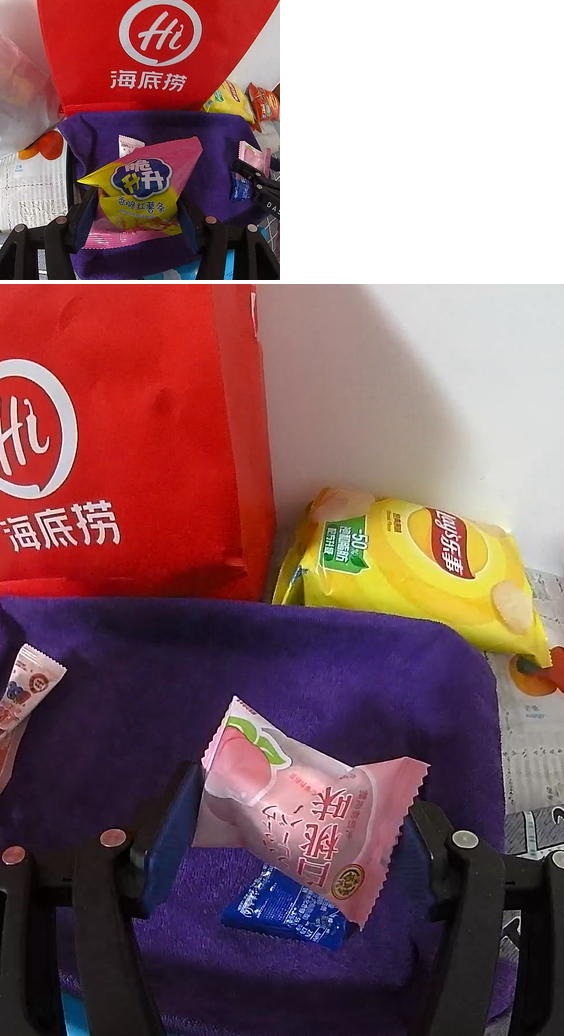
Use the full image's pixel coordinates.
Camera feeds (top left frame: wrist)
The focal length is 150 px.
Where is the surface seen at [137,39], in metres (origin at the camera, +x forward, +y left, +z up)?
(0.123, 0.001, 0.098)

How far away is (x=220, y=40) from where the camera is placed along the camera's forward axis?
0.124m

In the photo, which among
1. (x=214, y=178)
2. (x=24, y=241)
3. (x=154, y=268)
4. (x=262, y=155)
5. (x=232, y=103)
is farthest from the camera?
(x=232, y=103)

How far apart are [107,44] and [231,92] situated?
294 mm

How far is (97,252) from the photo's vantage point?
0.128 m

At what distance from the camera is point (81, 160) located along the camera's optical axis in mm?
170

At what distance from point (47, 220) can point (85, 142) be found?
0.389ft

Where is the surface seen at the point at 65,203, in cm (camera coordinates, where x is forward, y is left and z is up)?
(16.6, 9.7, -8.0)

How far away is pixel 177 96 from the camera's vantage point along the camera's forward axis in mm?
205

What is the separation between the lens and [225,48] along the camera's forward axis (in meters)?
0.132

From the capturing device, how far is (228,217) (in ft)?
0.609

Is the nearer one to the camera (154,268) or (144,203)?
(144,203)

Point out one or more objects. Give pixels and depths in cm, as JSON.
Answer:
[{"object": "purple cloth", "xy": [162, 133], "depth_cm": 23.4}, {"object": "red bag", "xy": [138, 43], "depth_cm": 12.7}]

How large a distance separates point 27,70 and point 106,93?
113mm

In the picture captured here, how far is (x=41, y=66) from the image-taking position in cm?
16.3

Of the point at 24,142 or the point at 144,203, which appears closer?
the point at 144,203

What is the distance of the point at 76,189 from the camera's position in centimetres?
16.4

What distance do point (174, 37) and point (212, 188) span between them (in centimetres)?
21.1
